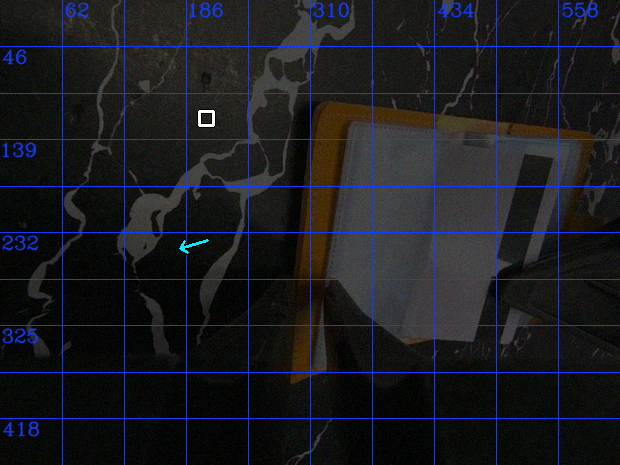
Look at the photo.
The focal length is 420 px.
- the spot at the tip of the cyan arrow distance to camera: 0.13m.
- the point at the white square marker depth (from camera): 0.12m.
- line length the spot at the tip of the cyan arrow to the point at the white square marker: 0.04m.
